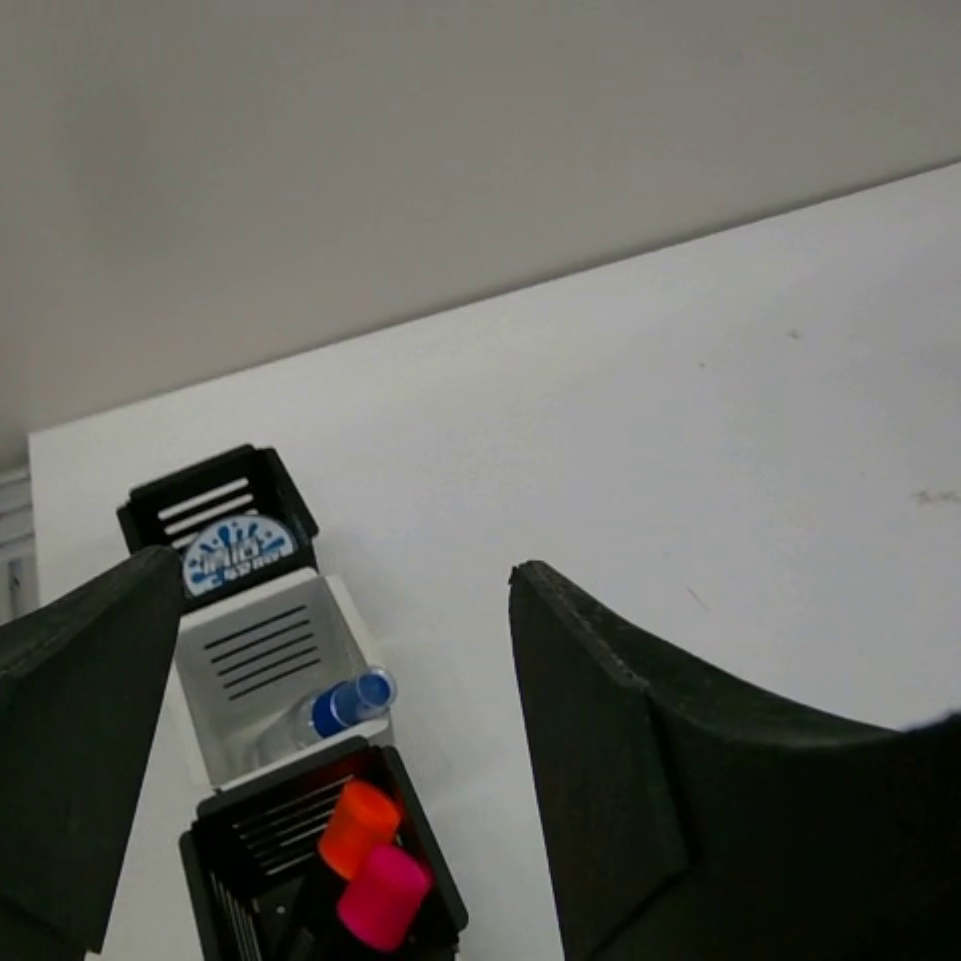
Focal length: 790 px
* **the pink cap depth estimate:** 0.280 metres
* **the pink cap sideways distance from gripper:** right: 0.009 metres
